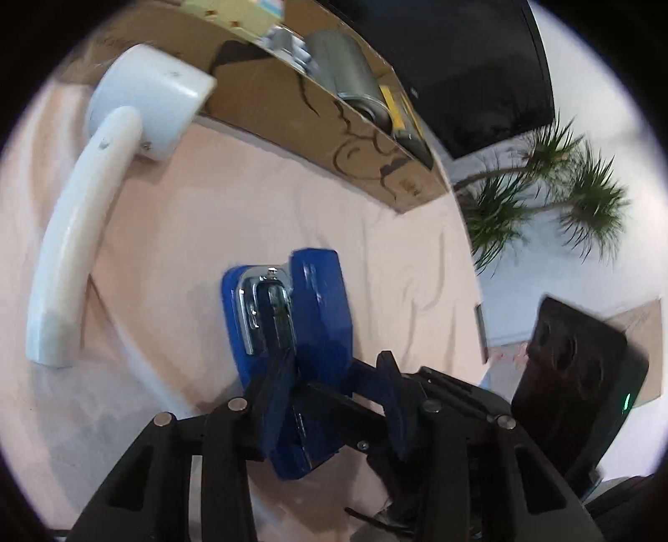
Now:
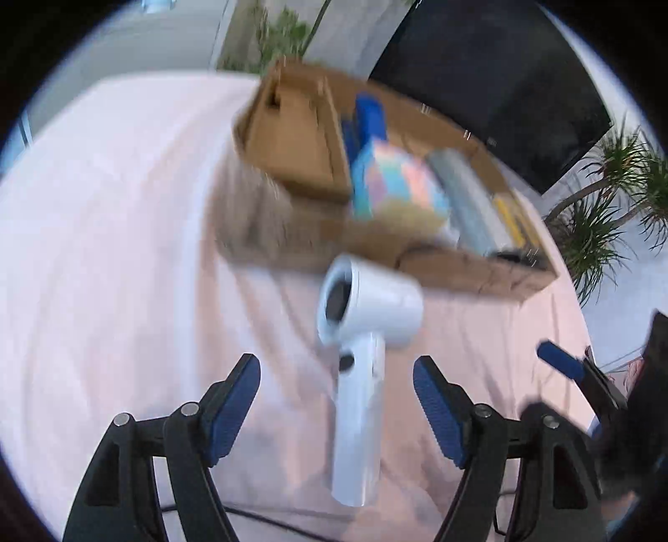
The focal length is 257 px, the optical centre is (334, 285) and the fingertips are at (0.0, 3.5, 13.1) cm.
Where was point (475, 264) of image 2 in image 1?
[318, 95]
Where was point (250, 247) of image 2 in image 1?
[75, 61]
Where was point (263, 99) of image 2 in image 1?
out of view
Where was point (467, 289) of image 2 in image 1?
[316, 156]
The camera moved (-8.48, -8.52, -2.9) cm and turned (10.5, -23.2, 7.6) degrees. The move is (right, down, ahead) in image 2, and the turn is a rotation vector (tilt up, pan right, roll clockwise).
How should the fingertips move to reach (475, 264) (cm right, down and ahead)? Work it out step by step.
Match in image 1: (318, 95)
Lens distortion: too large to triangulate
Depth ≈ 20.9 cm
Right of the camera ≈ 12.9 cm
Down from the camera ≈ -1.9 cm
From the fingertips = (right, down, depth) − fingertips = (12.9, -1.9, 20.9) − (0.0, 3.5, 13.1) = (12.9, -5.4, 7.8) cm
Is that point where the fingertips would close? no
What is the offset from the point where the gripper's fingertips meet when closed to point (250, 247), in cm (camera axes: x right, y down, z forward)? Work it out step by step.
Match in image 1: (75, 61)
Lens distortion: too large to triangulate
Depth ≈ 17.4 cm
Right of the camera ≈ -6.0 cm
Down from the camera ≈ -2.7 cm
From the fingertips = (right, down, depth) − fingertips = (-6.0, -2.7, 17.4) − (0.0, 3.5, 13.1) = (-6.0, -6.2, 4.3) cm
Is that point where the fingertips would close? no
